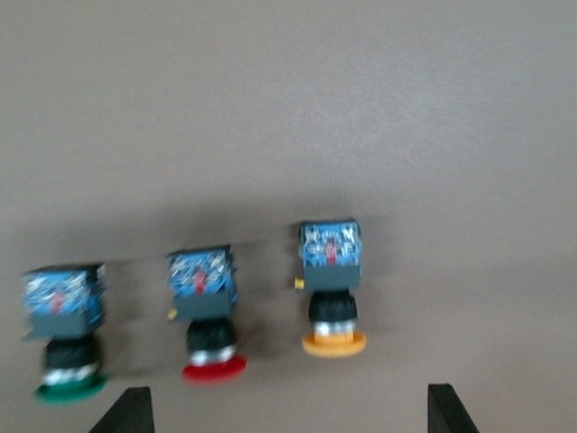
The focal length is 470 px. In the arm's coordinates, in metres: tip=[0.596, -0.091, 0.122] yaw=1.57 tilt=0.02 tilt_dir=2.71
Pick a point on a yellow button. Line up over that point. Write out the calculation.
Yellow button: at (333, 282)
Where the gripper would land: (300, 293)
Offset right in the picture ≈ 0.021 m
Offset up in the picture ≈ 0.014 m
Picture right, in the arm's axes = (cos(yaw), sin(yaw)) = (cos(1.57), sin(1.57)) = (0.001, 1.000)
Picture up, in the arm's axes = (-sin(yaw), cos(yaw)) = (-1.000, 0.001)
Move = offset right × picture right + offset up × picture up = 0.021 × (0.001, 1.000) + 0.014 × (-1.000, 0.001) = (-0.014, 0.021) m
New position = tip + move = (0.596, -0.091) + (-0.014, 0.021) = (0.582, -0.070) m
Distance to move = √((-0.014)² + 0.021²) = 0.025 m
Lined up before moving (within 0.02 m)? 0.025 ≥ 0.02, so no
